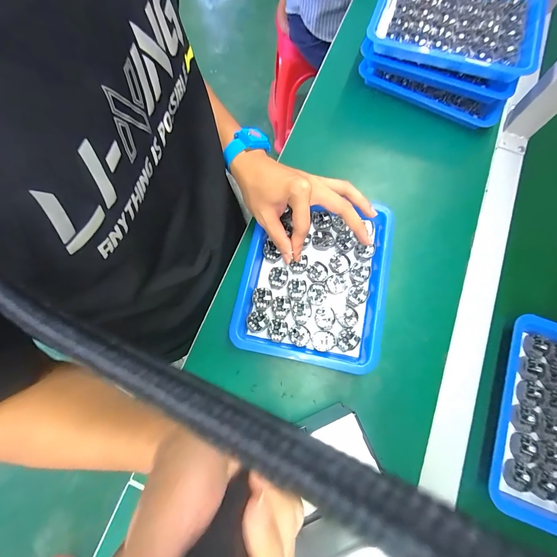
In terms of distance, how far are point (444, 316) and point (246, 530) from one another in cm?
32.4

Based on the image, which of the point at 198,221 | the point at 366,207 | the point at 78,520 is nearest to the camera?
the point at 198,221

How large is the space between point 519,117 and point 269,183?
15.89 inches

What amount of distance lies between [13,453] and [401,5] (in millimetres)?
705

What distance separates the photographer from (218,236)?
0.340 metres

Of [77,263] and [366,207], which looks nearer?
[77,263]

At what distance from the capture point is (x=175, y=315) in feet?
1.111

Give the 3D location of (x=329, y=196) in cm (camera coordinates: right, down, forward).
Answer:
(5.9, -9.6, 33.1)

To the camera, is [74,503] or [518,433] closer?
[518,433]

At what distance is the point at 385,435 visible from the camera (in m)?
0.313

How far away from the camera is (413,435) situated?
315mm

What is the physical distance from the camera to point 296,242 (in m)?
0.344

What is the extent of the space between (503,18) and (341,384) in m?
0.556

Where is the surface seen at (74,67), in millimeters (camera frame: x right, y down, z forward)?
(-114, -118, 159)

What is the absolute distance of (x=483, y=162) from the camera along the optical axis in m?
0.428

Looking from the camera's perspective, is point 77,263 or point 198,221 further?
point 198,221

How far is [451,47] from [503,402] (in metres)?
0.452

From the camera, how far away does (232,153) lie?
0.348 meters

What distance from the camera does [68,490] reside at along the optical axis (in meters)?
1.040

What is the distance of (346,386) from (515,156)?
16.78 inches

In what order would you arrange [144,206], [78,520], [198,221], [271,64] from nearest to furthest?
1. [144,206]
2. [198,221]
3. [78,520]
4. [271,64]

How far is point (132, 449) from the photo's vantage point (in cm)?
19.8

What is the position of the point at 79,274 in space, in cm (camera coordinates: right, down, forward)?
(-14.5, -0.3, 20.7)
